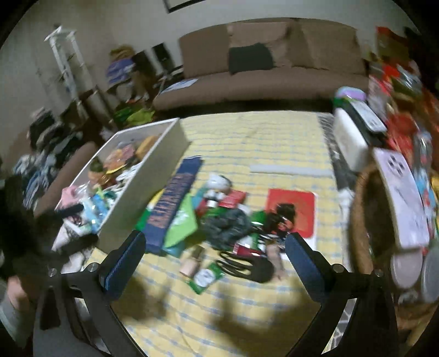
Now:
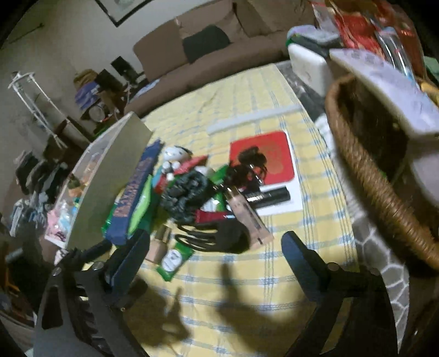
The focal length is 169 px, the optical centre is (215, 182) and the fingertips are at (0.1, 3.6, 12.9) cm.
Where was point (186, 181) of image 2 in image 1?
[233, 218]
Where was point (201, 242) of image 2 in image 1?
[232, 268]
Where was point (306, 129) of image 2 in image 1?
[331, 198]
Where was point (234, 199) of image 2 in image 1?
[271, 246]
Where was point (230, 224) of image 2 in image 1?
[265, 263]
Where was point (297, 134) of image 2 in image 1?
[323, 200]
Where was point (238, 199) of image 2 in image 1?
[274, 247]
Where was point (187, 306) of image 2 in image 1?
[212, 315]
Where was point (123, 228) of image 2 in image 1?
[159, 239]
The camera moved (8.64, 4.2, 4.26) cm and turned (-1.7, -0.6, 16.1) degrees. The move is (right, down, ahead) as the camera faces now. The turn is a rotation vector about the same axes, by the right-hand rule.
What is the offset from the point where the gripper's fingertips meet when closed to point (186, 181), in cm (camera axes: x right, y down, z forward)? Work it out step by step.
In image 1: (233, 218)
Lens distortion: small
With the camera's turn undone = (233, 218) rotated by (1.7, 0.6, -16.1) degrees = (243, 206)
Disparity in x = 243 - 186 = 57 px
Pixels from centre = 243 - 215 = 28 px
Depth = (focal length * move right - pixels from centre * move ahead) / disparity = (169 * 8.64 - 28 * 4.26) / 57 = (1460.16 - 119.28) / 57 = 1340.88 / 57 = 23.5 cm
Right of the camera = (x - centre x) * depth / focal length = (186 - 215) * 23.5 / 169 = -4.0 cm
Down from the camera = (y - centre y) * depth / focal length = (181 - 182) * 23.5 / 169 = -0.1 cm
From the fingertips = (right, down, depth) - fingertips = (-4.0, -0.1, 23.5) - (0.1, 3.6, 12.9) = (-4.1, -3.7, 10.6) cm
Between the fingers? no
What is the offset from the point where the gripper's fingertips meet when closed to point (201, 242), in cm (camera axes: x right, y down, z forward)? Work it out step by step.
In image 1: (232, 268)
Lens distortion: too large to triangulate
Depth ~ 20.2 cm
Right of the camera ~ -1.8 cm
Down from the camera ~ 7.5 cm
From the fingertips = (right, down, depth) - fingertips = (-1.8, 7.5, 20.2) - (0.1, 3.6, 12.9) = (-1.9, 3.9, 7.3) cm
Between the fingers? no
